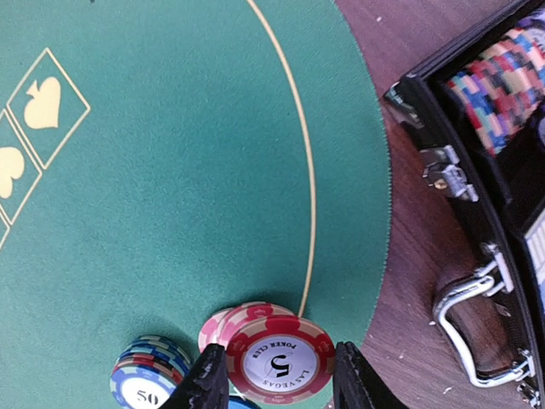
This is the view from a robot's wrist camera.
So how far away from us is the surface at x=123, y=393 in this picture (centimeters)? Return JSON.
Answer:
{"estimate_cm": 10.6}
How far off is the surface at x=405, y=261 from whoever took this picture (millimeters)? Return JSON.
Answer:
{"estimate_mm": 133}
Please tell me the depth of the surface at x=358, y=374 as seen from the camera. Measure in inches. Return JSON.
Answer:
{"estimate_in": 2.6}
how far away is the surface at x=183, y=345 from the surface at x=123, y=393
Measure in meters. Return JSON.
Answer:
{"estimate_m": 0.041}
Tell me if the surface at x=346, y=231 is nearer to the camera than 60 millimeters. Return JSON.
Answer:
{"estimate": false}
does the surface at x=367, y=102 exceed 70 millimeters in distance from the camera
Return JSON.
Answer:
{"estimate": true}
